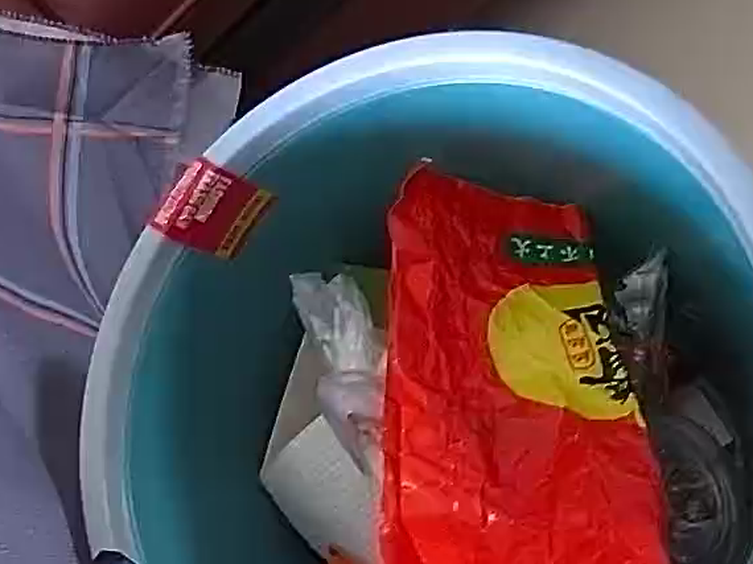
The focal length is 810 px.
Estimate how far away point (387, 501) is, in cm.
20.7
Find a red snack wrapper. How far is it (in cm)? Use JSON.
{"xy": [523, 514], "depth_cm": 19.9}
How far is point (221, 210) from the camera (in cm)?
27.8
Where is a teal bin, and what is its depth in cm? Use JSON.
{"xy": [201, 336], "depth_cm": 29.6}
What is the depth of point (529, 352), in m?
0.26
